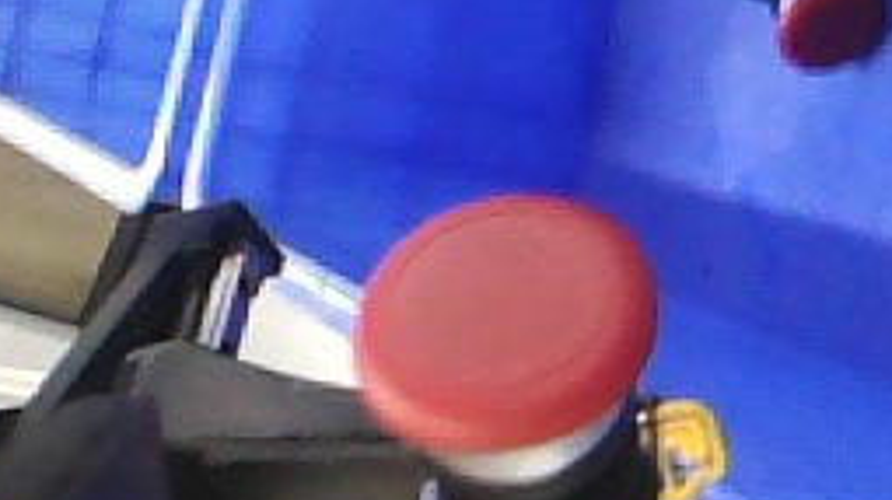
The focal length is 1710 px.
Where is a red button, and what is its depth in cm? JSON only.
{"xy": [508, 319], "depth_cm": 20.2}
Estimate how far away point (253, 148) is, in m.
0.626
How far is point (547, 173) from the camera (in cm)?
68.3
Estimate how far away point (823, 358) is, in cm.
54.0
